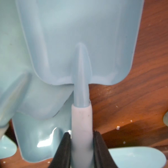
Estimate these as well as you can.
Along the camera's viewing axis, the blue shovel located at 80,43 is 8 centimetres out.
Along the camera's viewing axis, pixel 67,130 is 12 centimetres out.
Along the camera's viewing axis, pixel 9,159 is 11 centimetres out.
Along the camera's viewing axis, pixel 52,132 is 11 centimetres out.
